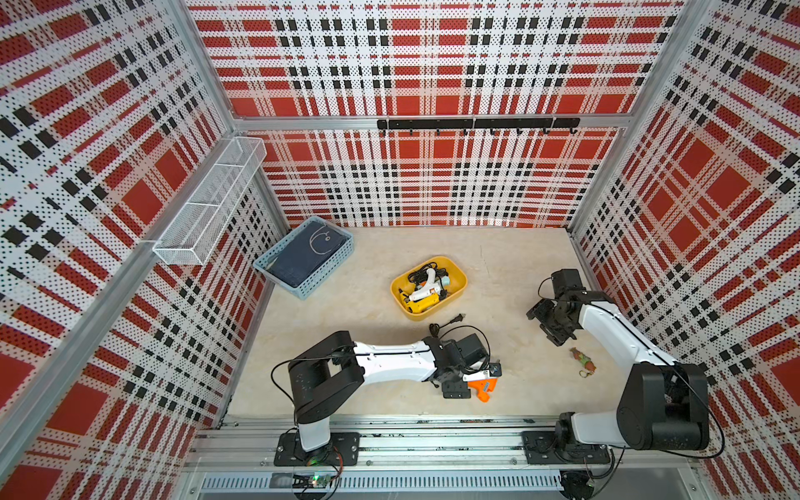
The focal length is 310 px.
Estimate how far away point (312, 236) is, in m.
1.105
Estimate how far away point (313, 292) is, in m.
1.045
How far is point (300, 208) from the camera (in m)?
1.216
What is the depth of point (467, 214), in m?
1.266
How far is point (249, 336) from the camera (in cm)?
100.1
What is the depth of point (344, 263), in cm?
112.7
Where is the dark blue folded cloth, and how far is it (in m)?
(317, 241), 1.093 m
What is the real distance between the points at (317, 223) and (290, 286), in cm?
30.1
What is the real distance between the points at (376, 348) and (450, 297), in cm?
47.5
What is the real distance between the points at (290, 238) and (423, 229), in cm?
51.3
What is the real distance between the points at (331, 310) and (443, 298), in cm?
37.2
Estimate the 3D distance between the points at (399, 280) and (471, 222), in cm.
44.7
